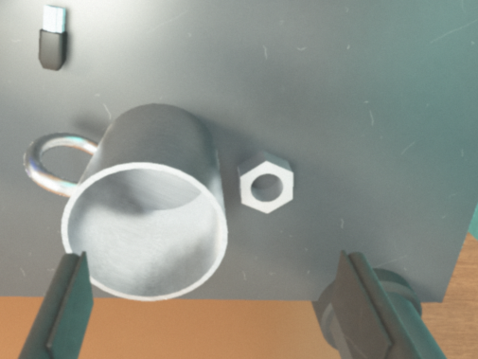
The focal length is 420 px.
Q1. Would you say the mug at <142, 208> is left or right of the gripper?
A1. Looks like left.

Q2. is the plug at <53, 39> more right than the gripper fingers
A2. Nope

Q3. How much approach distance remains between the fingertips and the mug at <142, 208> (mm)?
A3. 198 mm along the approach axis.

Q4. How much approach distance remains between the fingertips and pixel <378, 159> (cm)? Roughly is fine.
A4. Approx. 20 cm.

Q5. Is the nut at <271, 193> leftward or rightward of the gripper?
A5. Pretty sure it's right.

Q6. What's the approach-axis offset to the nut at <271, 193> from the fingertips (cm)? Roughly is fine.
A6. Around 19 cm to go.

